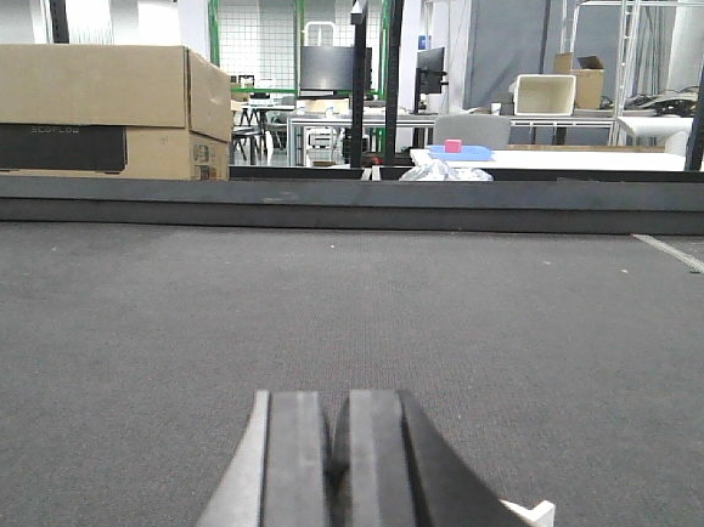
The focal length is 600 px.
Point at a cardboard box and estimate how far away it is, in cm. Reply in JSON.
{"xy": [147, 108], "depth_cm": 99.6}
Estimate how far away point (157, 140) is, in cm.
101.1
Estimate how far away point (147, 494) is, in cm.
35.0
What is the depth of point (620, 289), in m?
0.710
